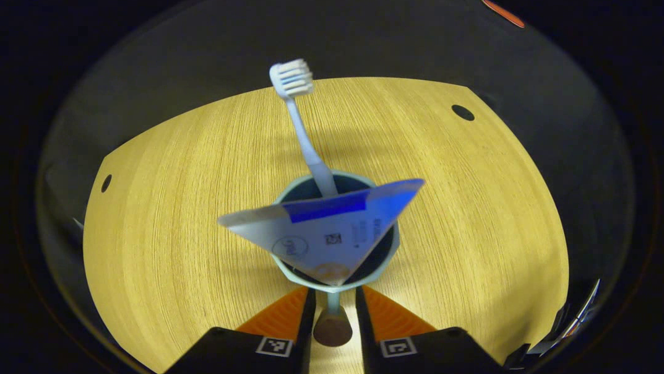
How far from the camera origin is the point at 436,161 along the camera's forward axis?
10.51 inches

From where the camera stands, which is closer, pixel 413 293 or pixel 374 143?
pixel 413 293

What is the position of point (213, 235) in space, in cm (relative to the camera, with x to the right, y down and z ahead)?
(-15.5, 6.8, 21.8)

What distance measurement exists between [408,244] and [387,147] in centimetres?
15.7

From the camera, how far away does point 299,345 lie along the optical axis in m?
0.056

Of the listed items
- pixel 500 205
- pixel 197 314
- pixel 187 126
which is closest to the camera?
pixel 197 314

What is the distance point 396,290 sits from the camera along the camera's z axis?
0.181m

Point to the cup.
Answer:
(304, 280)

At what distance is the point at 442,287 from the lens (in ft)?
0.587

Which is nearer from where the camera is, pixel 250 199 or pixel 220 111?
pixel 250 199

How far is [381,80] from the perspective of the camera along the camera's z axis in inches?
14.91

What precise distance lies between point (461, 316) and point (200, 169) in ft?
1.482

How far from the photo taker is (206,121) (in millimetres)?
332

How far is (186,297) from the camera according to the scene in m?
0.174

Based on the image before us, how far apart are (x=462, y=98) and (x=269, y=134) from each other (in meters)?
0.459

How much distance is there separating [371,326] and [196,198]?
0.288 m

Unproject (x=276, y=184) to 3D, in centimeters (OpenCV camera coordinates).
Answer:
(-7.2, -0.4, 25.0)

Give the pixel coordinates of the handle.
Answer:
(332, 329)

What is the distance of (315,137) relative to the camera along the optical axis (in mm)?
284
